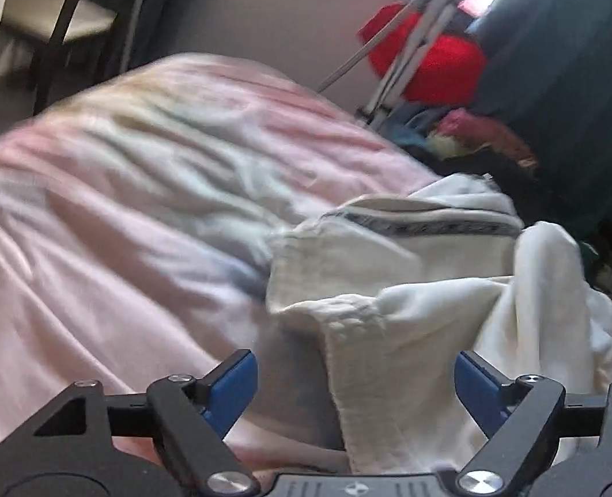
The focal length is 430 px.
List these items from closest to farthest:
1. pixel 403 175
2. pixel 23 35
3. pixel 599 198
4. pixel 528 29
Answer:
pixel 403 175
pixel 23 35
pixel 528 29
pixel 599 198

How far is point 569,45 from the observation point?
1.251 metres

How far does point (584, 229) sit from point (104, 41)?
178.5cm

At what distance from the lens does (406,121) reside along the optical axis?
1475mm

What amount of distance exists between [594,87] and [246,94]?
144.7 centimetres

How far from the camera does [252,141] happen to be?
0.469 m

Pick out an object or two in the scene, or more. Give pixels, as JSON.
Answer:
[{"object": "pink-sheeted bed", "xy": [65, 222]}, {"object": "cream garment", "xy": [411, 290]}]

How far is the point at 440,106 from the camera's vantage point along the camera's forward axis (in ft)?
4.711

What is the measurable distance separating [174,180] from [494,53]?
143.4 centimetres

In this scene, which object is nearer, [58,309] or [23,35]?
[58,309]

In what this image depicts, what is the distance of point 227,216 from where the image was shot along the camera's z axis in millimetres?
368

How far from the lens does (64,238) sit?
27.9 cm

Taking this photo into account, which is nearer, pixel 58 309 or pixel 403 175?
pixel 58 309

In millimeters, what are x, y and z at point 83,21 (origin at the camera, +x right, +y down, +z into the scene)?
(-760, -745, 1159)

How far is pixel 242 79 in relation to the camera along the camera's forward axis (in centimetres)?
57.5

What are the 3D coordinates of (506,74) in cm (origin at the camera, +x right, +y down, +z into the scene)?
(72.0, -65.0, 137.6)

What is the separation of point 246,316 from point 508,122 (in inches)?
59.24

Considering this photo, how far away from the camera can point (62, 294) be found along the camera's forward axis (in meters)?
0.250
